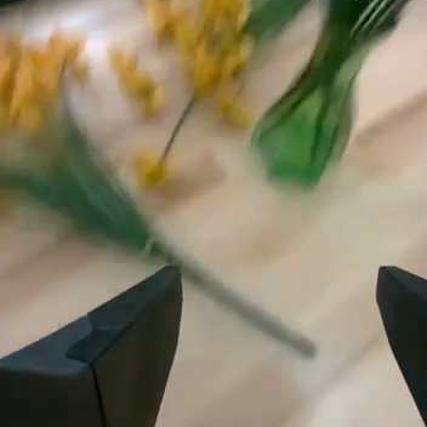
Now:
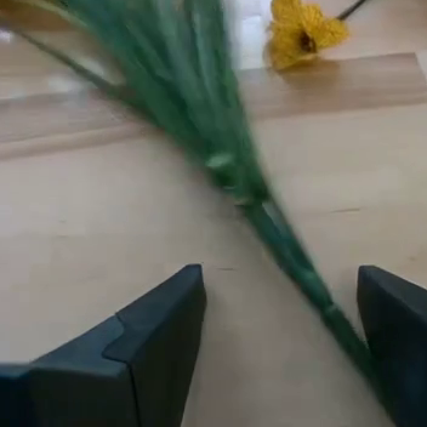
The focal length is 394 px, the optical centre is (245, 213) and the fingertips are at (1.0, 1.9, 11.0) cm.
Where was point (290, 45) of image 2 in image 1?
[149, 177]
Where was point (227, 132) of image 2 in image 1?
[143, 230]
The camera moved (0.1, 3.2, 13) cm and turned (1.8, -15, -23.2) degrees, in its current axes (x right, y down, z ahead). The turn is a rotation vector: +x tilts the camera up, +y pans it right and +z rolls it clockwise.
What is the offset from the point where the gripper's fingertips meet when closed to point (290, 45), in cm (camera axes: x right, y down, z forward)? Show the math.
Match in image 1: (149, 177)
Lens distortion: small
Corrected for the turn = (149, 177) rotated by (-1.8, 15, 23.2) degrees = (270, 176)
Shift in y = 176 − 45 = 131 px
Pixels from centre = 176 − 213 = -37 px
Depth = (focal length × move down − pixels from centre × move ahead) ÷ shift = (394 × 3.2 − (-37) × 13) ÷ 131 = (1260.8 − (-481)) ÷ 131 = 1741.8 ÷ 131 = 13.3 cm
Right of the camera = (x − centre x) × depth ÷ focal length = (290 − 245) × 13.3 ÷ 394 = 1.5 cm
Down from the camera = (y − centre y) × depth ÷ focal length = (45 − 213) × 13.3 ÷ 394 = -5.7 cm
Offset = (right, down, depth) − fingertips = (1.5, -5.7, 13.3) − (1.0, 1.9, 11.0) = (0.5, -7.6, 2.3) cm
Between the fingers? no
